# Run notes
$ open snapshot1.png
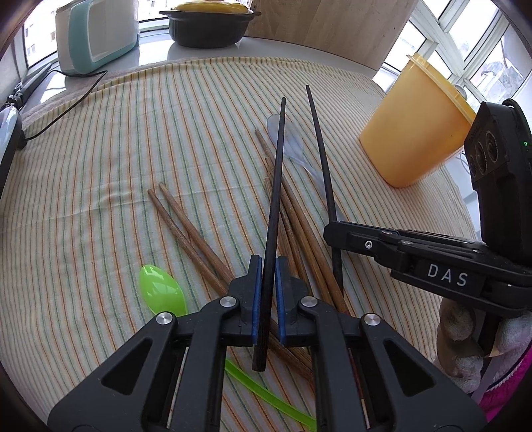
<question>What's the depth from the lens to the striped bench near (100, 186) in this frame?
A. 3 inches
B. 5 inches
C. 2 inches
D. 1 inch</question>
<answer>B</answer>
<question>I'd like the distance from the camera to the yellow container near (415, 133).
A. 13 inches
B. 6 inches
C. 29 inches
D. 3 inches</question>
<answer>B</answer>
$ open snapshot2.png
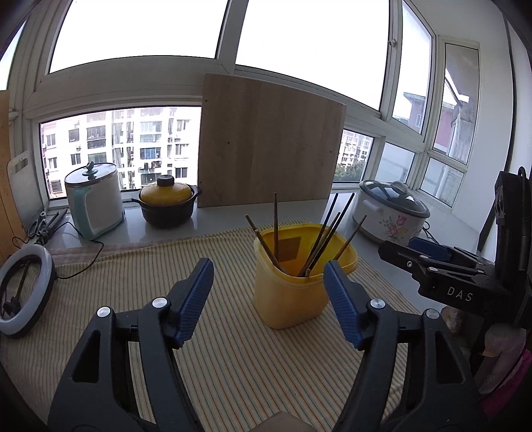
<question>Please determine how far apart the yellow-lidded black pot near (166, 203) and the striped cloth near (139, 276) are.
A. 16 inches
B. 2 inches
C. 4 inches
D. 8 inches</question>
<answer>D</answer>
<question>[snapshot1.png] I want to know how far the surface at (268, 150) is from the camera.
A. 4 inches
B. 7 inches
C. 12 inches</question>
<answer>B</answer>
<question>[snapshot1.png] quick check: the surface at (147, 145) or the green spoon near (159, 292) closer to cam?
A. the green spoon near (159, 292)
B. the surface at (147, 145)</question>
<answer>A</answer>
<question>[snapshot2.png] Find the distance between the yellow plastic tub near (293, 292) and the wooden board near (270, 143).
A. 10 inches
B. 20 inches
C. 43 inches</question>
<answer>B</answer>
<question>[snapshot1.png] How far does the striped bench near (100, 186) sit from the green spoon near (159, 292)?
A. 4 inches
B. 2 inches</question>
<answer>A</answer>
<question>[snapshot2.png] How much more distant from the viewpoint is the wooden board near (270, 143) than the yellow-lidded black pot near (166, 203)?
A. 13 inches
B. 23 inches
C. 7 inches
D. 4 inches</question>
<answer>C</answer>
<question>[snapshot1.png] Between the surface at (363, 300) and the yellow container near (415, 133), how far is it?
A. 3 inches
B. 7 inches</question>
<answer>B</answer>
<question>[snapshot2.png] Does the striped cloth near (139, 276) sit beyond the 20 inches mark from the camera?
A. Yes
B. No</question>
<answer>B</answer>
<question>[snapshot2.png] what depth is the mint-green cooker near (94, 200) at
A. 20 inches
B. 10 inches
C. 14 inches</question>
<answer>C</answer>
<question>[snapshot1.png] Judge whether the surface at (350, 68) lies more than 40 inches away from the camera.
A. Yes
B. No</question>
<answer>B</answer>
